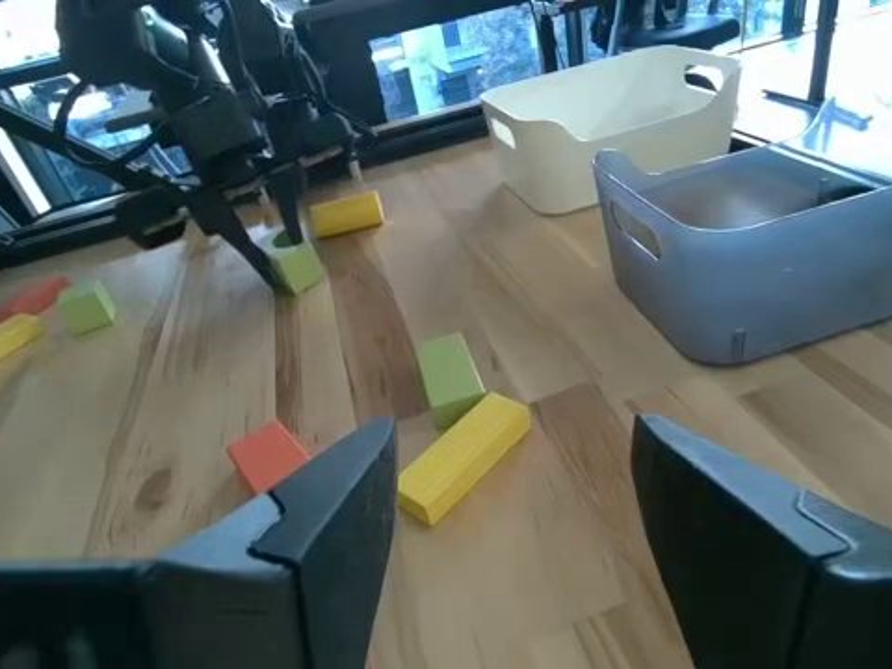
How much approach distance remains between the fingertips and the red block at (270, 454)?
Answer:
~0.162 m
Figure out the three-component gripper-frame offset to the yellow block at (472, 446).
Answer:
0.007 m left, 0.091 m down, 0.148 m forward
In the camera's picture, would you move the gripper up or down to point at the red block at (270, 454)?
Answer:
down
Sideways move to line up with the red block at (270, 454), please.
Answer:
0.107 m left
